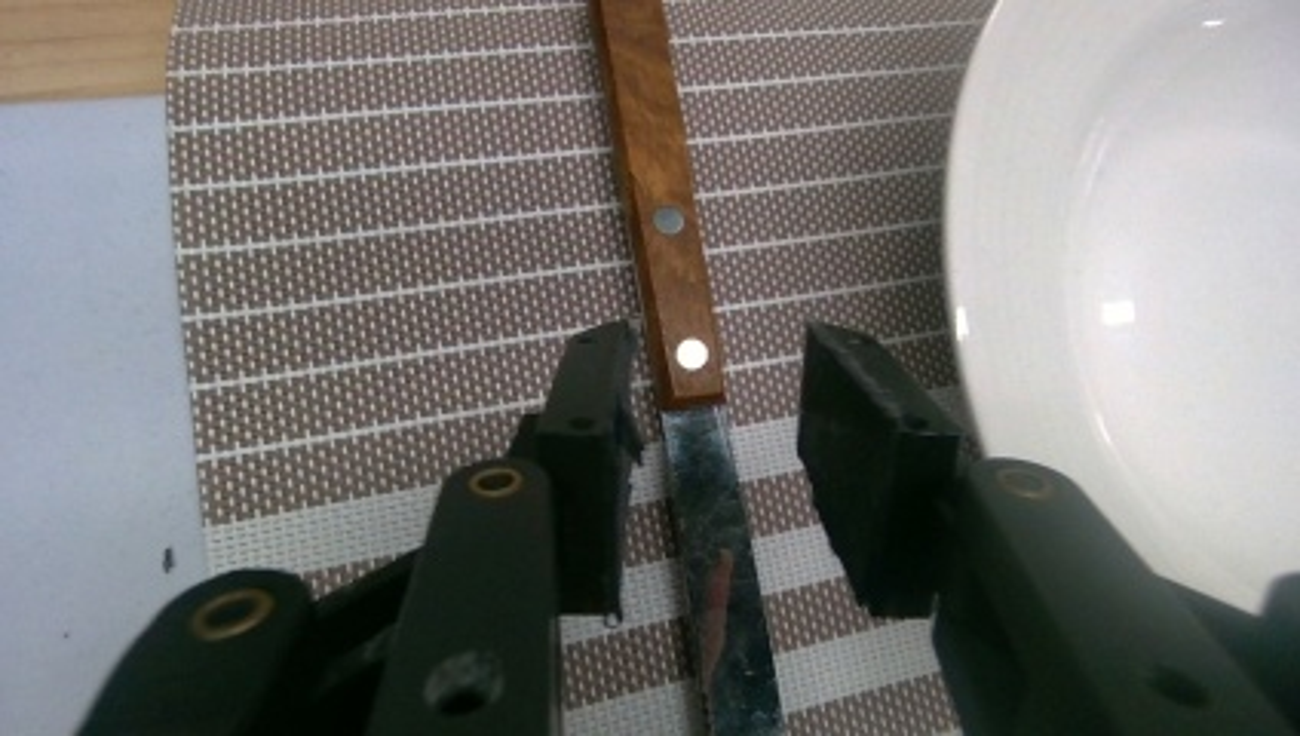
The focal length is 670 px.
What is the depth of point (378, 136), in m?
0.139
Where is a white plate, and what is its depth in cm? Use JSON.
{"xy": [1120, 253], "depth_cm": 15.4}
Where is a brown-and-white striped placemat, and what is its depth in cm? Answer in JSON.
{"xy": [403, 237], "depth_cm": 13.6}
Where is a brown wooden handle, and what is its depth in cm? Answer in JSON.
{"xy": [651, 154], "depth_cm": 13.9}
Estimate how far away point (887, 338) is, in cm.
15.0
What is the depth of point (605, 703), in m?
0.125
